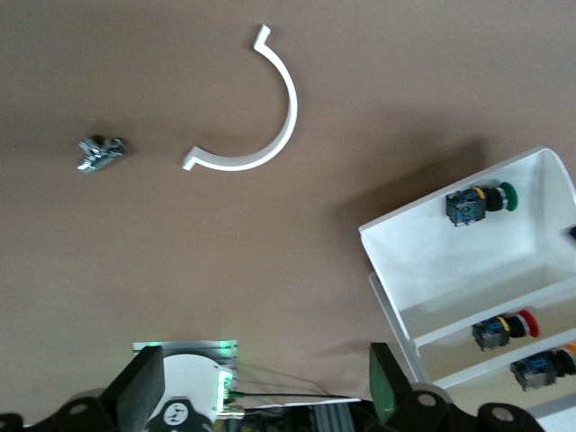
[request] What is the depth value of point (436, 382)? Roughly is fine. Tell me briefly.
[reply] The depth of point (436, 382) is 446 mm.
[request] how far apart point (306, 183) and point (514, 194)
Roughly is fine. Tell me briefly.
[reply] distance from point (306, 183) to point (514, 194) is roughly 268 mm
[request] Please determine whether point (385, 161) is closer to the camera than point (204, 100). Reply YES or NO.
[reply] NO
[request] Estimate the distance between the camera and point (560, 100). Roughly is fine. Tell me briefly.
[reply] The camera is separated from point (560, 100) by 472 mm.
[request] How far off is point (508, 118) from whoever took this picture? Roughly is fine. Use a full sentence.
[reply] In this image, the depth of point (508, 118) is roughly 478 mm.
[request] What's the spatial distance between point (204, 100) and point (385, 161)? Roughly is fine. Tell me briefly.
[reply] The distance of point (204, 100) from point (385, 161) is about 257 mm.
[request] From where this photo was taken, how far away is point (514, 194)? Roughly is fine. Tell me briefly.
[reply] The camera sees point (514, 194) at a depth of 438 mm.
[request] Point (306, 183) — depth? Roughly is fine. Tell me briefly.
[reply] The image puts point (306, 183) at a depth of 497 mm.
